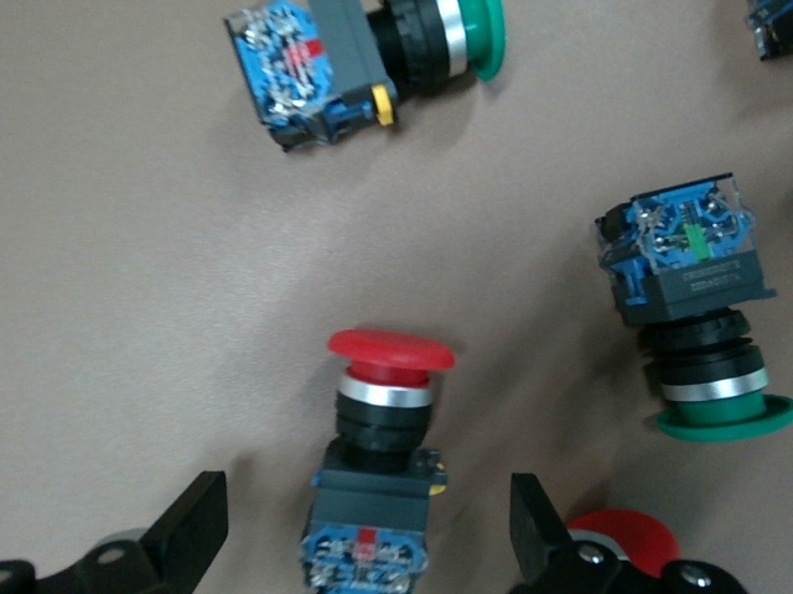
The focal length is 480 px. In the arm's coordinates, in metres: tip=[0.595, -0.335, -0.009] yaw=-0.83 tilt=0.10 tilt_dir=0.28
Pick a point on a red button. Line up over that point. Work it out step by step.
Red button: at (377, 463)
Spot straight below the gripper: (370, 483)
Offset right in the picture ≈ 0.003 m
Offset up in the picture ≈ 0.015 m
Picture right, in the arm's axes = (cos(yaw), sin(yaw)) = (cos(-0.83), sin(-0.83)) = (0.675, -0.738)
Picture up, in the arm's axes = (-sin(yaw), cos(yaw)) = (0.738, 0.675)
Move = offset right · picture right + offset up · picture up = 0.003 · (0.675, -0.738) + 0.015 · (0.738, 0.675) = (0.013, 0.008) m
Goal = tip + move = (0.595, -0.335) + (0.013, 0.008) = (0.608, -0.327) m
Distance to move = √(0.013² + 0.008²) = 0.015 m
Lined up before moving (within 0.02 m)? 0.015 < 0.02, so yes
